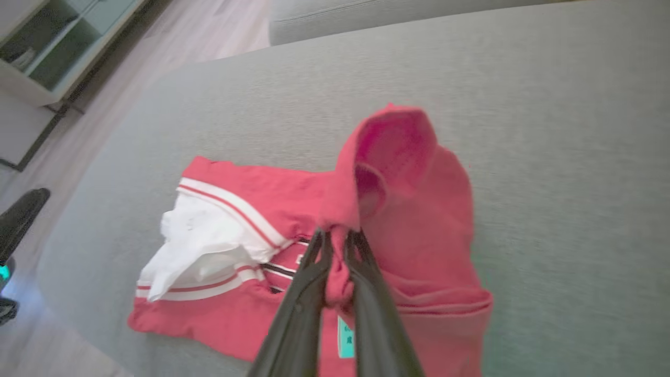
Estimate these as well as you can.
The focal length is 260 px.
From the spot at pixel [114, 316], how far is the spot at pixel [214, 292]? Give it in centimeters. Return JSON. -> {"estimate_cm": 18.0}
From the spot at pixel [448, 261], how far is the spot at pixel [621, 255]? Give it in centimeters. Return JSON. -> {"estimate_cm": 11.8}
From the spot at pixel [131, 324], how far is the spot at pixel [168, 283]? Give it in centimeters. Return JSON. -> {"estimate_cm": 7.6}
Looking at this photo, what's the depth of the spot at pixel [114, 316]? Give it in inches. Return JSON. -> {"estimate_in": 11.8}
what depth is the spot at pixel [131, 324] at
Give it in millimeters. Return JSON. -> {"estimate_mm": 250}
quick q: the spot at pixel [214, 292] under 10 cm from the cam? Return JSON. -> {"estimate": false}
